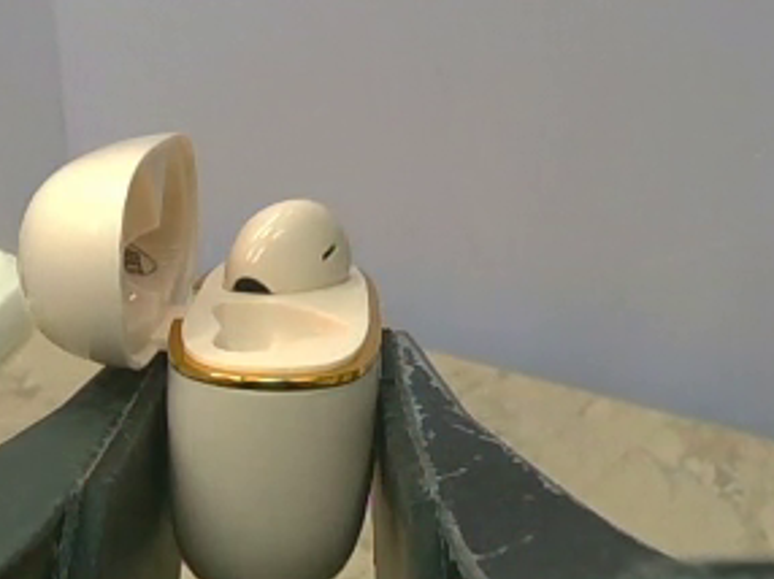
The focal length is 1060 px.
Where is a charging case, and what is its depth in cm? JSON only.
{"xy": [271, 372], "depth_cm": 10.8}
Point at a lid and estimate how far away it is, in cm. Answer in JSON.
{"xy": [109, 228], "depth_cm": 10.5}
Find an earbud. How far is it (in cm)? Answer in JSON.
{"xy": [288, 250], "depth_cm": 13.2}
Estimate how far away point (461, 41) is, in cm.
73.0
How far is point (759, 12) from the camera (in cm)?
63.3
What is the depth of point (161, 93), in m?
0.872
